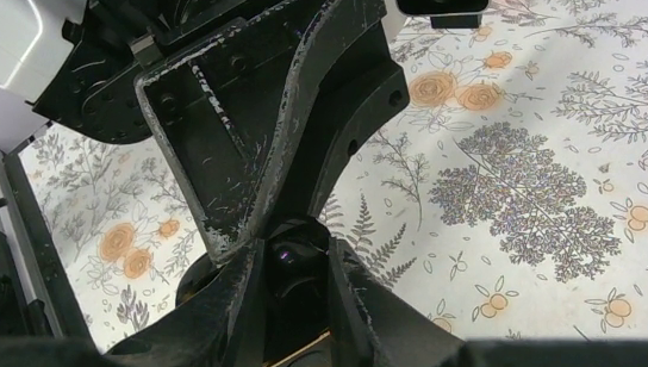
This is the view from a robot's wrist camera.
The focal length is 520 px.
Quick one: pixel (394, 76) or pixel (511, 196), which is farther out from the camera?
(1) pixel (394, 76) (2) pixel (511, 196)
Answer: 2
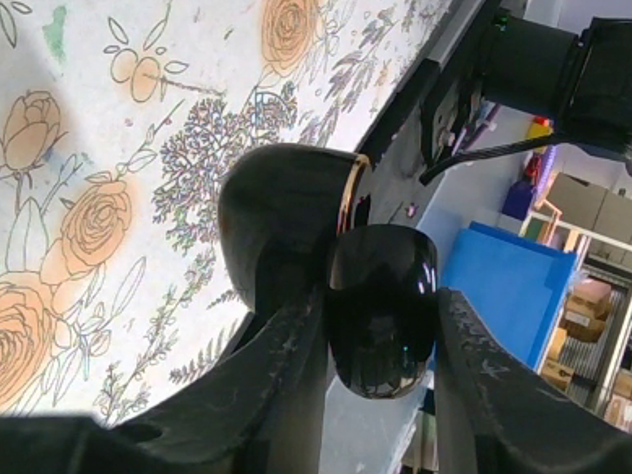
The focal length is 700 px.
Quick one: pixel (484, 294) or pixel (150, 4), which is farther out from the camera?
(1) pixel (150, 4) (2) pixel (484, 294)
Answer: 2
